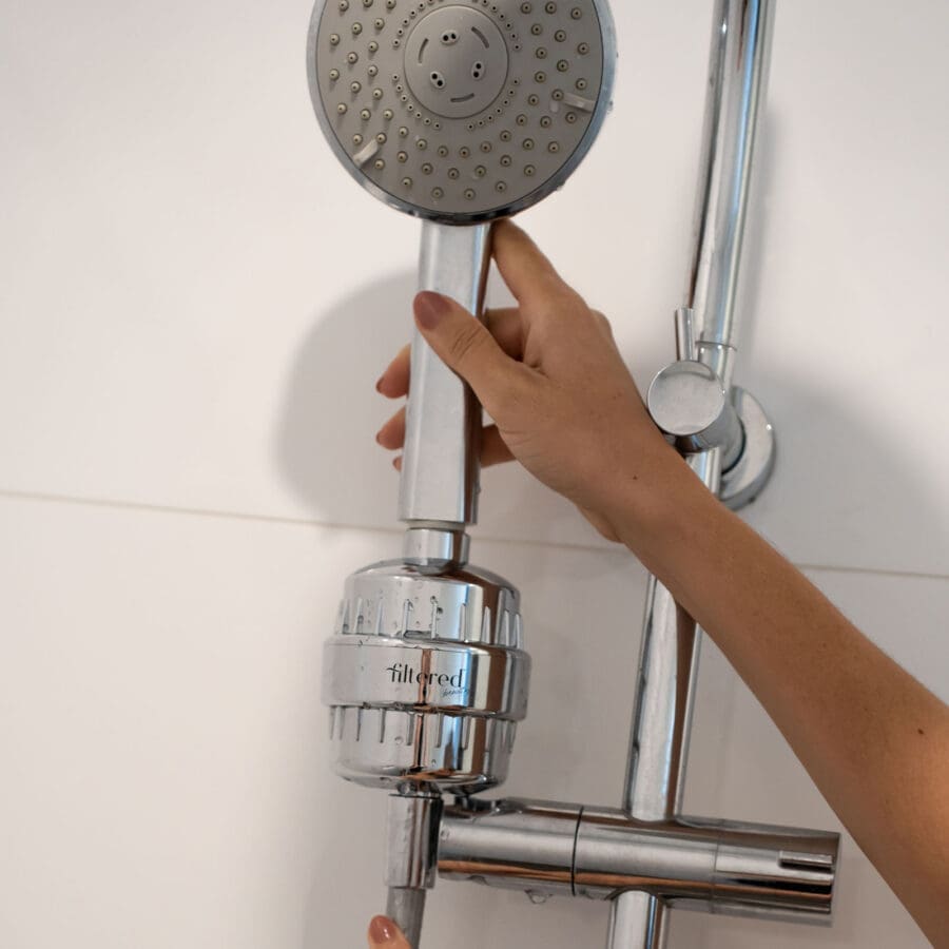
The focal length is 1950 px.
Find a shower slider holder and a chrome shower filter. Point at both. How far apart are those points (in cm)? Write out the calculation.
Shower slider holder: pixel (712, 414), depth ≈ 72.6 cm
Chrome shower filter: pixel (426, 677), depth ≈ 71.9 cm
Difference in the image plane ≈ 14.4 cm
Depth difference = 72.6 - 71.9 = 0.7 cm
Distance = √(difference in the image plane² + depth difference²) = √(14.4² + 0.7²) = 14.4 cm
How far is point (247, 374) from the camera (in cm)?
88.7
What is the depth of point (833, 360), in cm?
83.6
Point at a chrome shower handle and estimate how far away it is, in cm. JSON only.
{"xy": [445, 391], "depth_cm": 75.8}
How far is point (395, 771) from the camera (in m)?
0.724
